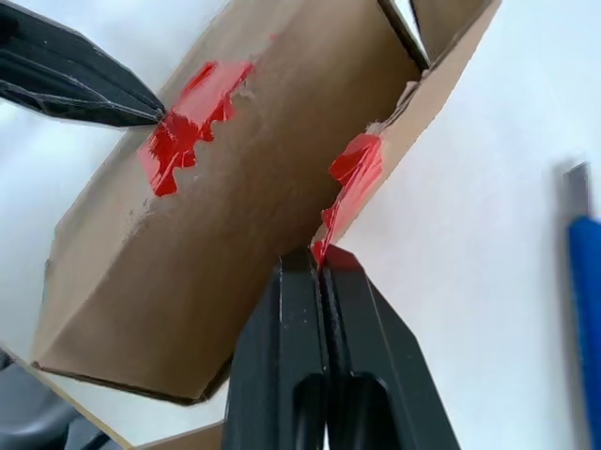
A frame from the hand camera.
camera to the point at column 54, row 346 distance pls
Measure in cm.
9
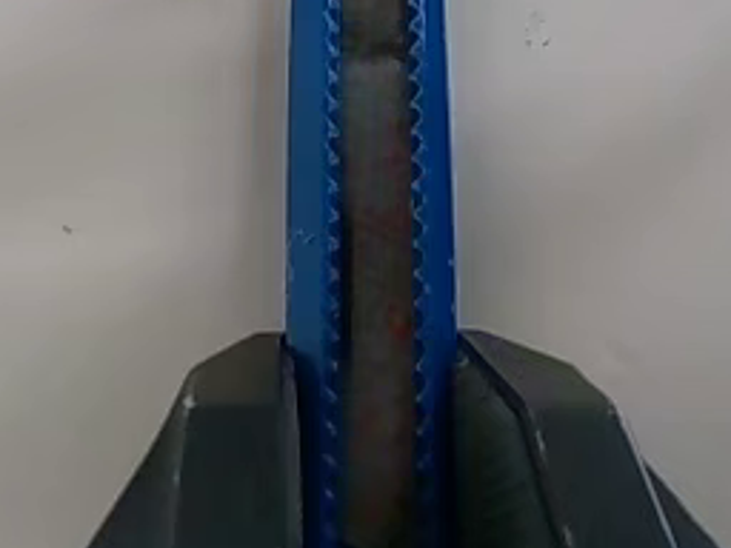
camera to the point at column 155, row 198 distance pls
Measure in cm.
11
